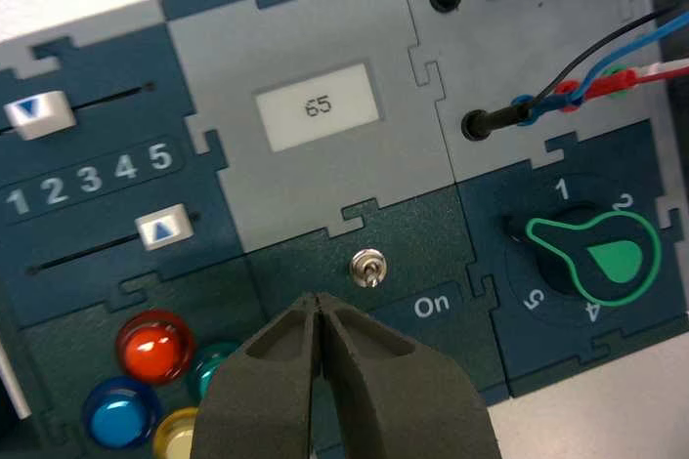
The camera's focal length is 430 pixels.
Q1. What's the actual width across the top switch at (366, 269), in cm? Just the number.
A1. 1.7

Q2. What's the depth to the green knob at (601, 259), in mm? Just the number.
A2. 178

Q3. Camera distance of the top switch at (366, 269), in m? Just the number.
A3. 0.187

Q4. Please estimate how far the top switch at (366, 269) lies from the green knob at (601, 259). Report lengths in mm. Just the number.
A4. 99

